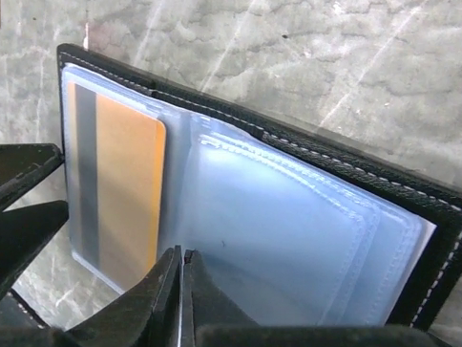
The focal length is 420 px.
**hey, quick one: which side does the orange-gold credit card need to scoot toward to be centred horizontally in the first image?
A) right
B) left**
A

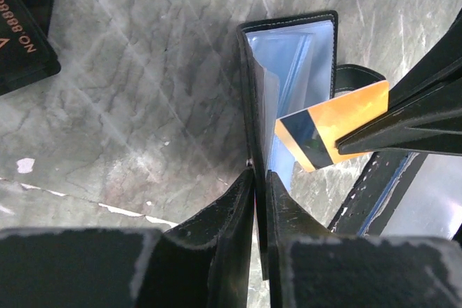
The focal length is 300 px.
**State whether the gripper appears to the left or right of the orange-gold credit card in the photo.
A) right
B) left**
B

